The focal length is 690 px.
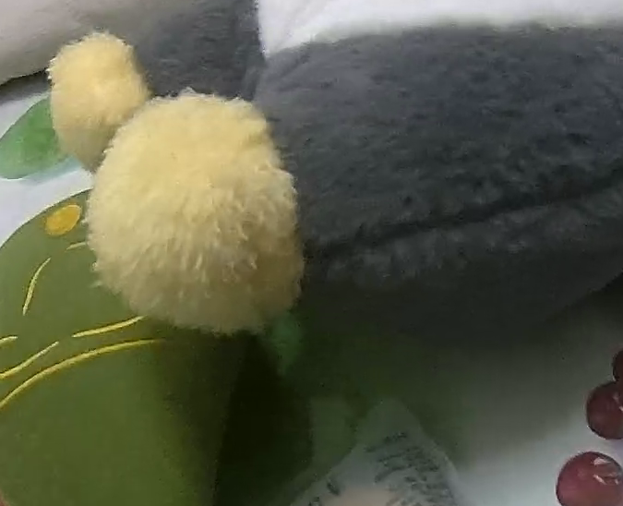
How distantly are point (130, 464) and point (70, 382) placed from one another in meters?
0.027

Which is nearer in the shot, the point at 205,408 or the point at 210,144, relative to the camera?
the point at 210,144

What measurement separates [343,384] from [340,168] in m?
0.090

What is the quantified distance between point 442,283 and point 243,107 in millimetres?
54

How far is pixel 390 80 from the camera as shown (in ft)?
0.449

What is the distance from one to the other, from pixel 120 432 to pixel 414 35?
0.110 meters

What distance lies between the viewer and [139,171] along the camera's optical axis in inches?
5.19

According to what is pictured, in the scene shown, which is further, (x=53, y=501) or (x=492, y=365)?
(x=492, y=365)

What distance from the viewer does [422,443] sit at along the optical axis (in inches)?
6.79

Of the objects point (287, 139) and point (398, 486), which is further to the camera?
point (398, 486)

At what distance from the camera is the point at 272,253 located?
12.7cm

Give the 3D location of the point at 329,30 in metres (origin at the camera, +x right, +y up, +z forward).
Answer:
(0.003, 0.054, 0.161)

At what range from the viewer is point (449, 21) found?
145 mm

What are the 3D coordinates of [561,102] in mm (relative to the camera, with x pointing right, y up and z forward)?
(50, 32, 134)

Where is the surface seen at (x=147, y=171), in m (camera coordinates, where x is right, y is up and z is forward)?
(-0.032, 0.016, 0.131)

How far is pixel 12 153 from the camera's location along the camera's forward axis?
14.25 inches

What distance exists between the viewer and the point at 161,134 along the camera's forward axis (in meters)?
0.136

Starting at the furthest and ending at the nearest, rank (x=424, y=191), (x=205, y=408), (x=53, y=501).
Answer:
(x=205, y=408) > (x=53, y=501) > (x=424, y=191)

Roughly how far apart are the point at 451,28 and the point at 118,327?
0.105 meters

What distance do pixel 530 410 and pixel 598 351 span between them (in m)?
0.030

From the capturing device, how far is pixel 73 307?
6.89 inches

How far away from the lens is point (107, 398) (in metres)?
0.158

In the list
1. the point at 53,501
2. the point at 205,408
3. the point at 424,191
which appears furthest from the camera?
the point at 205,408
